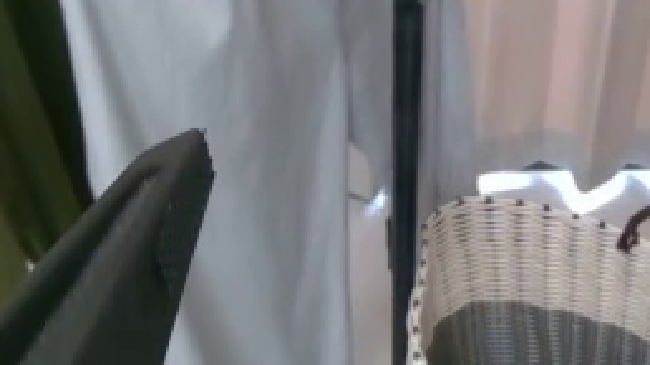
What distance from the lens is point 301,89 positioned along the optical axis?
0.65 metres

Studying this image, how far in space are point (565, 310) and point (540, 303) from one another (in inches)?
1.26

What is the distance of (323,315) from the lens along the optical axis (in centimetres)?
78.4

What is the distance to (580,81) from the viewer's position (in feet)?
5.11

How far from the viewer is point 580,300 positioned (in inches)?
37.66

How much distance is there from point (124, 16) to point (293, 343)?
354mm

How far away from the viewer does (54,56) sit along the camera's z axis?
2.391 ft

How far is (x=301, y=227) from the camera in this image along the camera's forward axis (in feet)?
2.37

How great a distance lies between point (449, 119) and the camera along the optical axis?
0.83 meters

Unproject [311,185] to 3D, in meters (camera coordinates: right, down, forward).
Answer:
(-0.009, 0.002, 0.704)

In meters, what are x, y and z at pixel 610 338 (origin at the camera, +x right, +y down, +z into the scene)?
(0.347, 0.190, 0.961)

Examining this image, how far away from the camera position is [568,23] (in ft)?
4.87

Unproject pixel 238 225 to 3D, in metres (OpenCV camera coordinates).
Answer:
(-0.065, 0.033, 0.667)

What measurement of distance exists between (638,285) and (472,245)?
0.20m

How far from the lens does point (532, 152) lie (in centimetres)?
169.4

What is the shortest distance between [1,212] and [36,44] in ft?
0.50
